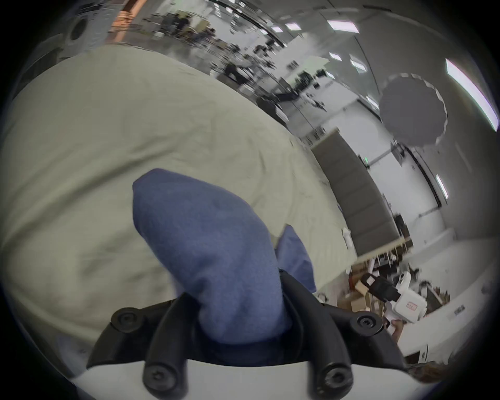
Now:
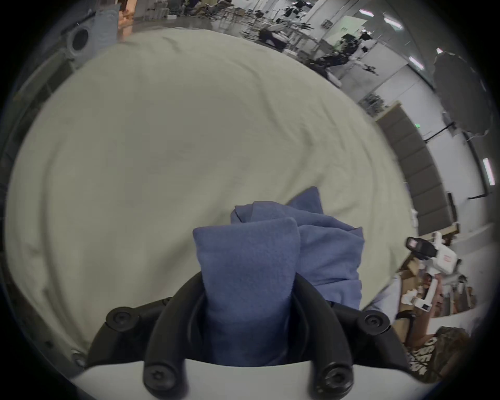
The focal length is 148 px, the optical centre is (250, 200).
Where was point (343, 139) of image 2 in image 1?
[220, 143]
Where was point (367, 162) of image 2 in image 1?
[257, 170]
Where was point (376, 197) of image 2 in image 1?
[259, 204]
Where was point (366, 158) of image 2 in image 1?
[260, 167]
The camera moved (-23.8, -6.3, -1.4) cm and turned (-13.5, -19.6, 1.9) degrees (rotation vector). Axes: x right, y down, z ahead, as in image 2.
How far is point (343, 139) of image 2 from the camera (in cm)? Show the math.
Same point in image 1: (220, 143)
Lens distortion: too large to triangulate
Estimated depth: about 35.5 cm
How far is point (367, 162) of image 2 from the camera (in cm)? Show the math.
Same point in image 1: (257, 170)
Lens distortion: too large to triangulate
Estimated depth: about 38.8 cm
